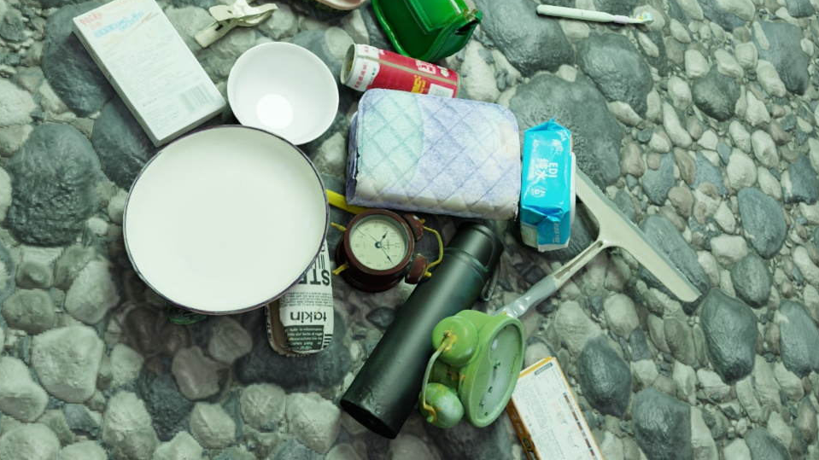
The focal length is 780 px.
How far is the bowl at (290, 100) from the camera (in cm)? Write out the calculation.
Opposite edges: (226, 93), (338, 93)
True size parallel to the image plane: about 12.2 cm
Apparent size = 338 - 226 = 112 px
Distance from the camera = focal length * true size / apparent size = 780 * 12.2 / 112 = 85.0 cm
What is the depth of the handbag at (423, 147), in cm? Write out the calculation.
Opposite edges: (346, 152), (520, 152)
True size parallel to the image plane: about 19.8 cm
Apparent size = 520 - 346 = 174 px
Distance from the camera = focal length * true size / apparent size = 780 * 19.8 / 174 = 88.8 cm
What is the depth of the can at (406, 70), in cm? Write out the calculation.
Opposite edges: (343, 62), (457, 94)
True size parallel to the image plane: about 13.9 cm
Apparent size = sqrt((457 - 343)^2 + (94 - 62)^2) = 118 px
Distance from the camera = focal length * true size / apparent size = 780 * 13.9 / 118 = 91.9 cm
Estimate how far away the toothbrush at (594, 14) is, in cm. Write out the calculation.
Opposite edges: (536, 11), (653, 19)
True size parallel to the image plane: about 16.7 cm
Apparent size = sqrt((653 - 536)^2 + (19 - 11)^2) = 117 px
Distance from the camera = focal length * true size / apparent size = 780 * 16.7 / 117 = 111.3 cm
